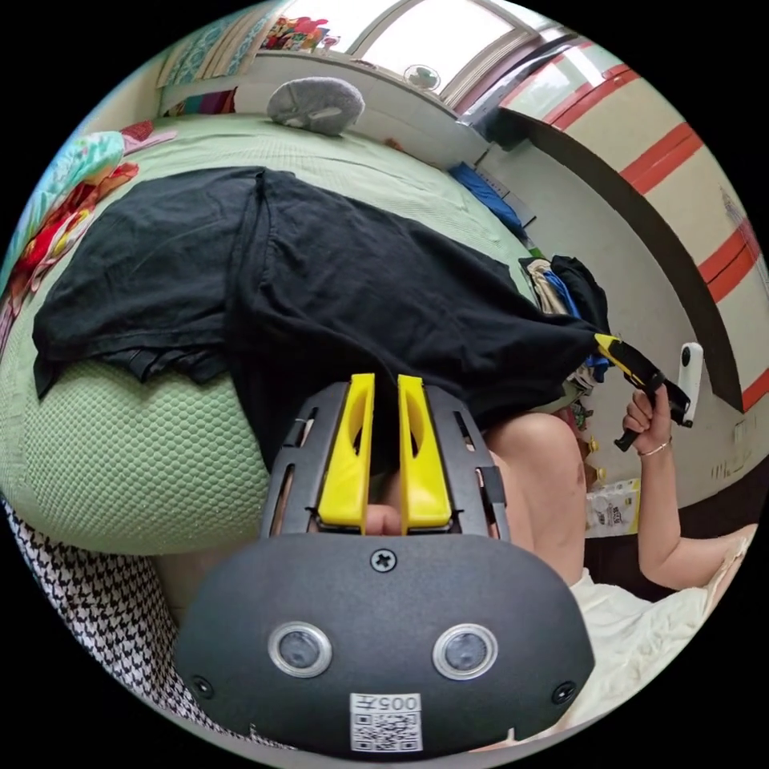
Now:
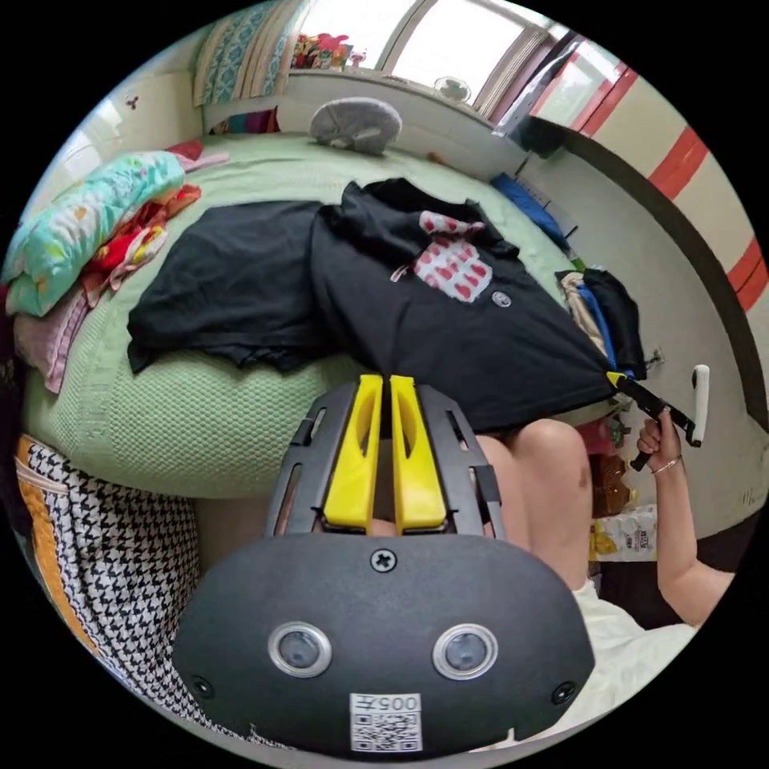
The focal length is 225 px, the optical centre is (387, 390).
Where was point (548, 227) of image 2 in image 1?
[506, 217]
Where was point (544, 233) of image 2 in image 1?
[501, 222]
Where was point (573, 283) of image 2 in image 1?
[540, 269]
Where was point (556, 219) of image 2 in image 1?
[514, 210]
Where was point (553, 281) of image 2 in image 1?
[518, 268]
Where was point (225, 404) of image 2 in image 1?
[130, 437]
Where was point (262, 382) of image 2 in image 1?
[175, 399]
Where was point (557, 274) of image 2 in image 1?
[521, 261]
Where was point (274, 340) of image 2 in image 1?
[188, 338]
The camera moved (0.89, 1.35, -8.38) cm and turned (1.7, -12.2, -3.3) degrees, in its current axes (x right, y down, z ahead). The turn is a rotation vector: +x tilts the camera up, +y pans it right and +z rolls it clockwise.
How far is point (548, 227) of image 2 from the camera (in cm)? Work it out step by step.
Same point in image 1: (506, 217)
Lens distortion: too large to triangulate
Depth ≈ 99.0 cm
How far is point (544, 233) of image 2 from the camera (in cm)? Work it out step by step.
Same point in image 1: (501, 222)
Lens distortion: too large to triangulate
Depth ≈ 102.9 cm
